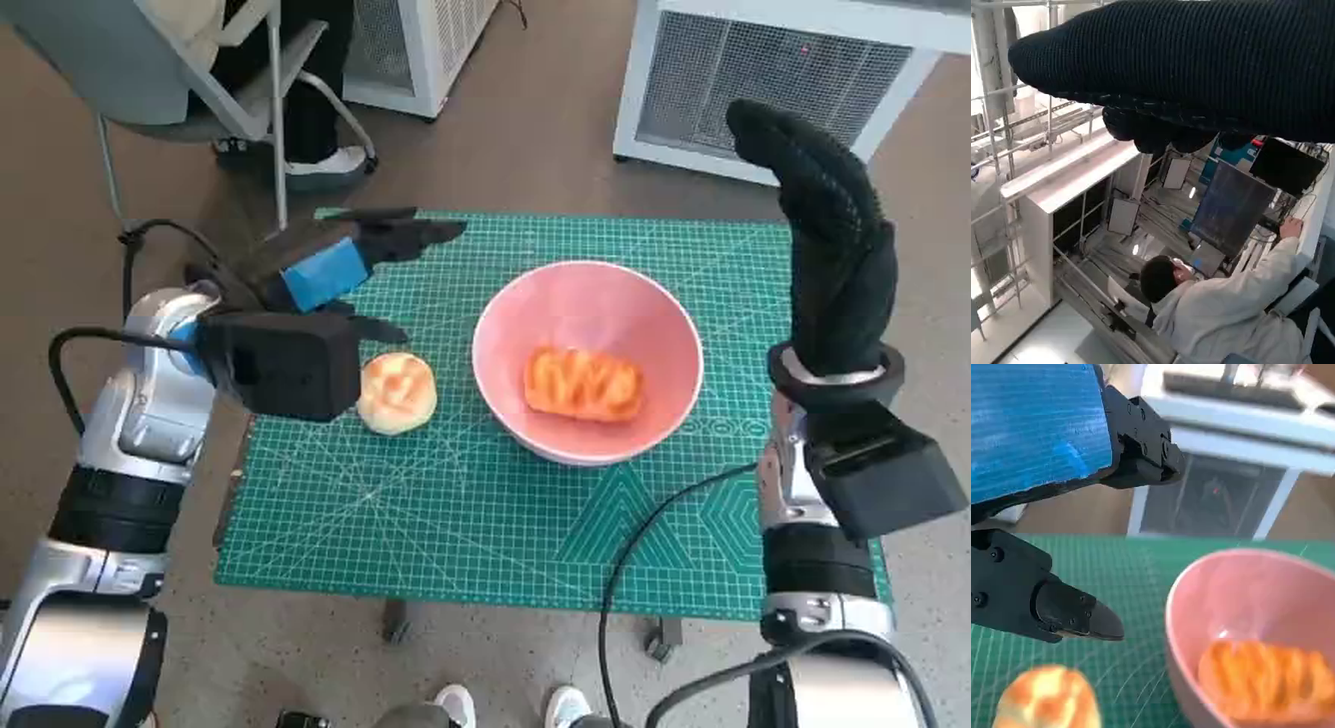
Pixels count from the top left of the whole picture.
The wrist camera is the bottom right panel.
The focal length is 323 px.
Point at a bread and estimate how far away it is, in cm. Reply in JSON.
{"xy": [1269, 681], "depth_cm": 23.8}
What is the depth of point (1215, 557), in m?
0.276
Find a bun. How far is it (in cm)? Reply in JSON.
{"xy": [1045, 720], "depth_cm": 20.4}
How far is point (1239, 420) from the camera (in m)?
0.953
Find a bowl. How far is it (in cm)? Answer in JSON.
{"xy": [1220, 601], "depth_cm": 29.9}
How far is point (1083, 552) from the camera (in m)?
0.402
